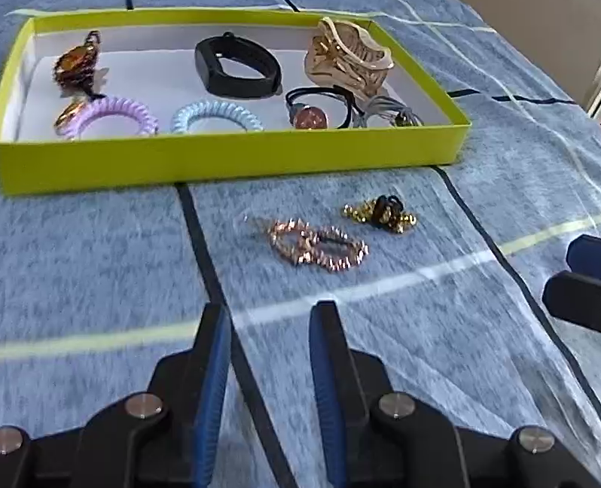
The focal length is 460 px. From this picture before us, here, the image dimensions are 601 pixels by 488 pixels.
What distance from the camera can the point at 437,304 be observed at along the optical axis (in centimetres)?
21.9

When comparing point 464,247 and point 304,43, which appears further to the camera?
point 304,43

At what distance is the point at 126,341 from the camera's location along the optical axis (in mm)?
170

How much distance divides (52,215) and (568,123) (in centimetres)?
45.9

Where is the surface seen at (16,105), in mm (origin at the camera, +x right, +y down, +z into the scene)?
(-167, -79, 227)

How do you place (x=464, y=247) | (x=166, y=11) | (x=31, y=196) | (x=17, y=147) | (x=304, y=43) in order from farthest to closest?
(x=304, y=43) > (x=166, y=11) > (x=464, y=247) > (x=31, y=196) > (x=17, y=147)

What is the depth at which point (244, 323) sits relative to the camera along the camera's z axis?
0.617 ft

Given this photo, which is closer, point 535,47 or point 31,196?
point 31,196

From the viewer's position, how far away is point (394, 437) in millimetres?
75

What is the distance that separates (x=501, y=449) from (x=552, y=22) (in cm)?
103.9

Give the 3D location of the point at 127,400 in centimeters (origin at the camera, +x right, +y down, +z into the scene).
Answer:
(-3.1, 3.0, 7.9)

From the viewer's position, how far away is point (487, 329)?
8.45 inches

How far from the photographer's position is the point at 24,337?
15.7 centimetres

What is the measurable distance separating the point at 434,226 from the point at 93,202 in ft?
0.599

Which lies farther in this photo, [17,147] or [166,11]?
[166,11]

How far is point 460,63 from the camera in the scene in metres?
0.414

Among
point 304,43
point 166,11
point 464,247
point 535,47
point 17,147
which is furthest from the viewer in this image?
point 535,47

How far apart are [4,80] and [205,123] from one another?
0.403ft

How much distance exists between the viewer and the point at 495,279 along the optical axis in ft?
0.783

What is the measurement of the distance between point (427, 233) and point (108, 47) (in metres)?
0.253

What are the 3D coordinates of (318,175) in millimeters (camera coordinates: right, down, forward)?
(10, -38, 257)

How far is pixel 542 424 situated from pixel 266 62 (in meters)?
0.281

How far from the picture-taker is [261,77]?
311 mm
